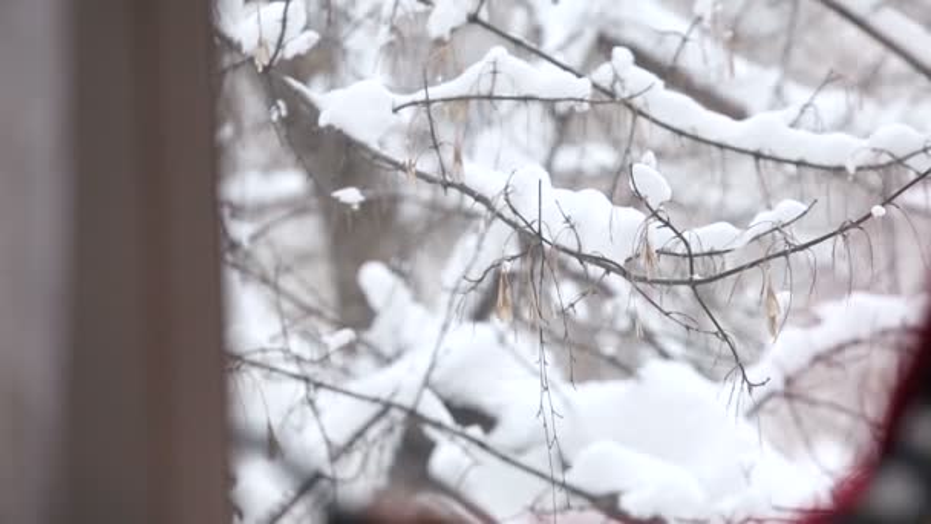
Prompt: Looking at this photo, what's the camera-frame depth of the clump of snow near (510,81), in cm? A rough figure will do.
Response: About 183 cm.

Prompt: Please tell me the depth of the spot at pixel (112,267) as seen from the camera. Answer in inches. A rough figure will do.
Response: About 72 in.

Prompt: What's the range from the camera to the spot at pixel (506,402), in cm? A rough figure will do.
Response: Approximately 184 cm.

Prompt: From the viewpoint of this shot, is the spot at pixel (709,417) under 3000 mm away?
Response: Yes

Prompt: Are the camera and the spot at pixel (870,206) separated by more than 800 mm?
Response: Yes

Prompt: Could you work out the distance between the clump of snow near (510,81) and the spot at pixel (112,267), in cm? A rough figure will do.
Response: Best guess: 50 cm.

